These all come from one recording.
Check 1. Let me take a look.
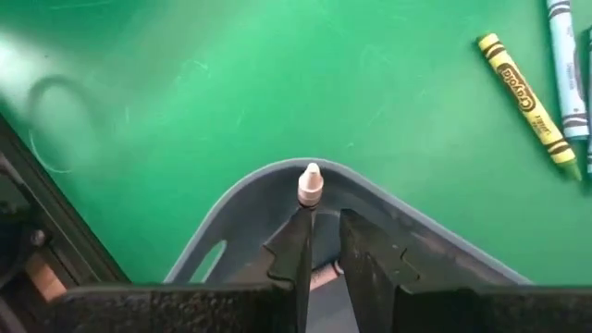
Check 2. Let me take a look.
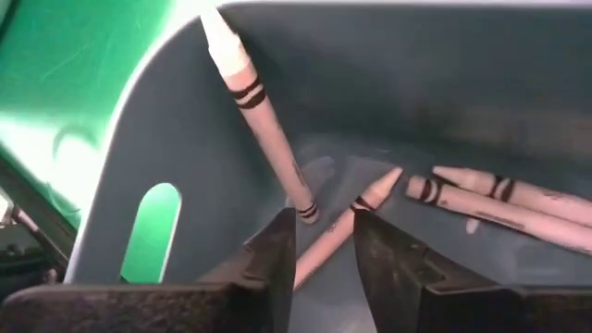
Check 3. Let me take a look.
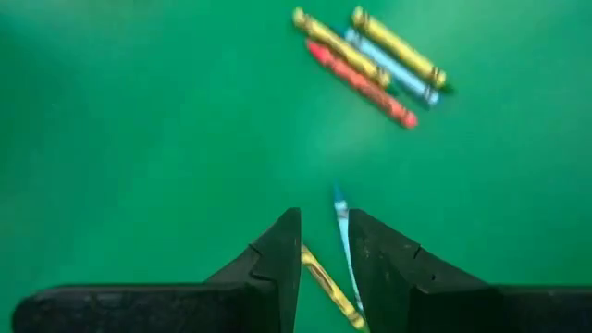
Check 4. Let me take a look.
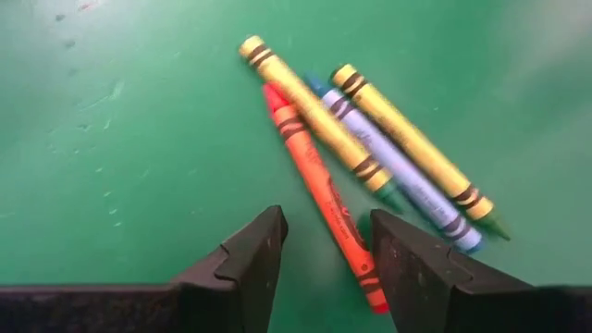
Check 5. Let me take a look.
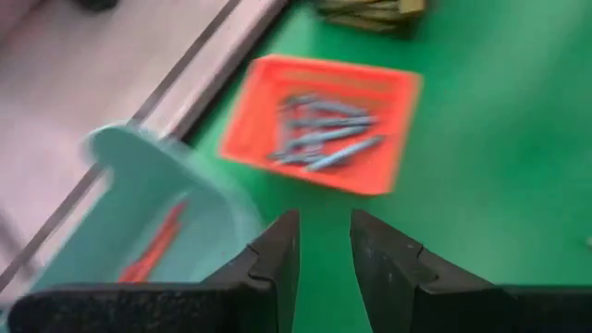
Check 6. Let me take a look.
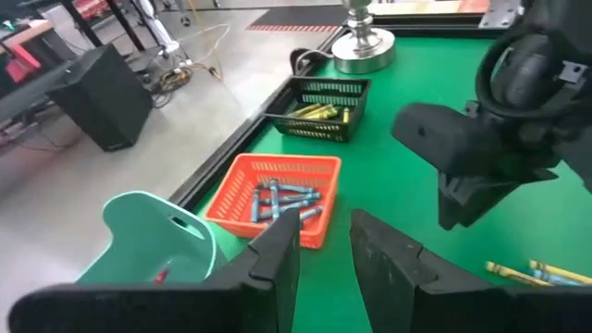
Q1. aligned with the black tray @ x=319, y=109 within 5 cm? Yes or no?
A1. yes

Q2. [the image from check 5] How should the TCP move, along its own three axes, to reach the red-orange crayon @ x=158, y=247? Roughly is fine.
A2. You'd move 16 cm to the left, 13 cm down and 17 cm forward.

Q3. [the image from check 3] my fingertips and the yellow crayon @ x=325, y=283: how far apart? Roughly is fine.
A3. Estimated at 11 cm.

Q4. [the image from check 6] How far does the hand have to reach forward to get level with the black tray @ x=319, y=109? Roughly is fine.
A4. The black tray @ x=319, y=109: 44 cm.

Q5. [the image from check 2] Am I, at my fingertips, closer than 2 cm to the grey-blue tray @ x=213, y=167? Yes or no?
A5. no

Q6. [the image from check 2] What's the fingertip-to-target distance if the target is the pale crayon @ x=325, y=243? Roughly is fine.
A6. 2 cm in a straight line.

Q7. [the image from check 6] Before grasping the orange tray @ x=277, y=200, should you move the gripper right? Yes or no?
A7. no

